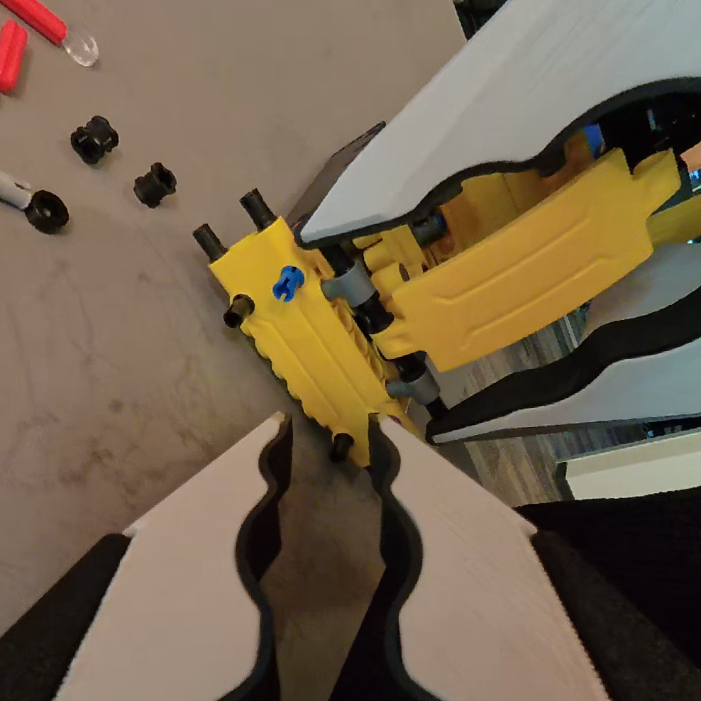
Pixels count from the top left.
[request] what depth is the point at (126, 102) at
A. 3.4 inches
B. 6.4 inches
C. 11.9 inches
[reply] B. 6.4 inches
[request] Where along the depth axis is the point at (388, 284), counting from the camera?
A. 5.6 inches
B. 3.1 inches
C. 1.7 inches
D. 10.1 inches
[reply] A. 5.6 inches
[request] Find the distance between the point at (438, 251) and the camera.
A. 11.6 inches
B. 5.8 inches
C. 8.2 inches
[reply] B. 5.8 inches
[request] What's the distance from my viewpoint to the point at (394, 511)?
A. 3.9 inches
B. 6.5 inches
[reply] A. 3.9 inches
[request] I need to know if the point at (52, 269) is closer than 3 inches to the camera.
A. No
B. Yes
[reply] A. No
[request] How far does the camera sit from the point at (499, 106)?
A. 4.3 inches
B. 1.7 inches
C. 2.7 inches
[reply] A. 4.3 inches
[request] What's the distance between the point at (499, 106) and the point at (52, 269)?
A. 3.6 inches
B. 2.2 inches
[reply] A. 3.6 inches
